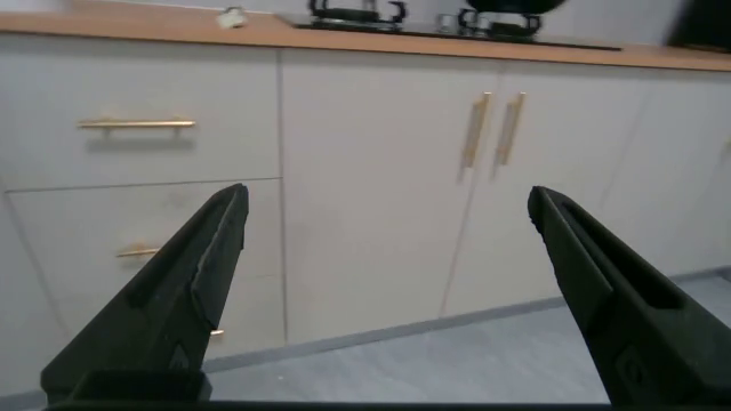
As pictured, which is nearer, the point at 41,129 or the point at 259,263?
the point at 41,129

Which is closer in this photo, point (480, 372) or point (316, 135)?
point (316, 135)

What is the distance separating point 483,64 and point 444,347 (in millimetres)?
755

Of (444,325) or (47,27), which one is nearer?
(47,27)

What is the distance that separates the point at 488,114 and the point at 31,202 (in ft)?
2.60

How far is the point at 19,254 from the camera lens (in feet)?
1.95

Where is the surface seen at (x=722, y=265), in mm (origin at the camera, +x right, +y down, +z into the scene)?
(1397, 224, 1435)

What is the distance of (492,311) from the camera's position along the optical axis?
3.759ft

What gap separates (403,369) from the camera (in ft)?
3.20

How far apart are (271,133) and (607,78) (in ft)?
2.33

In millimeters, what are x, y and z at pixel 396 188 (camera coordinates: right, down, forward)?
(67, -38, 759)

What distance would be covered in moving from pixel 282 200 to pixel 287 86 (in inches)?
8.20

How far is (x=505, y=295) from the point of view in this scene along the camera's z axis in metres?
1.09

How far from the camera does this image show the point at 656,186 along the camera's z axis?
105.7cm

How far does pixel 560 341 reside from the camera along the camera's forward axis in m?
1.11

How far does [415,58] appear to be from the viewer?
24.38 inches

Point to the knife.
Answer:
(234, 17)

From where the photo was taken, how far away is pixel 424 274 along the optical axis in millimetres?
923
